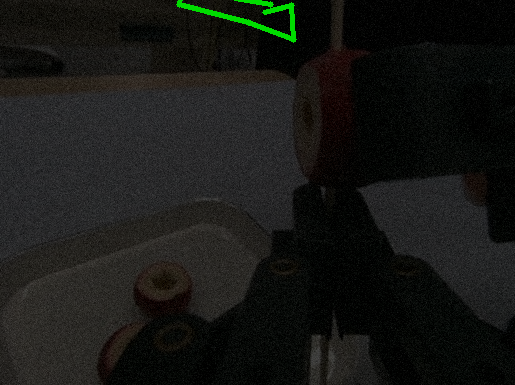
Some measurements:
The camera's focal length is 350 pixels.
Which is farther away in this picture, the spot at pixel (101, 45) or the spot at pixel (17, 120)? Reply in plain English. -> The spot at pixel (101, 45) is farther.
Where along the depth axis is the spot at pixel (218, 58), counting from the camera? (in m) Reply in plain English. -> It's roughly 1.605 m from the lens.
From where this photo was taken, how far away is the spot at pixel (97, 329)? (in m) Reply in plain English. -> It's roughly 0.181 m from the lens.
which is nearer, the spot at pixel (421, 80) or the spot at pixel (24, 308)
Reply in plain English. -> The spot at pixel (421, 80) is closer.
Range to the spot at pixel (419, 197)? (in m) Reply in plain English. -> 0.343 m.
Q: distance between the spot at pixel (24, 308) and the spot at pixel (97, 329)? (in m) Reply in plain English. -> 0.038 m
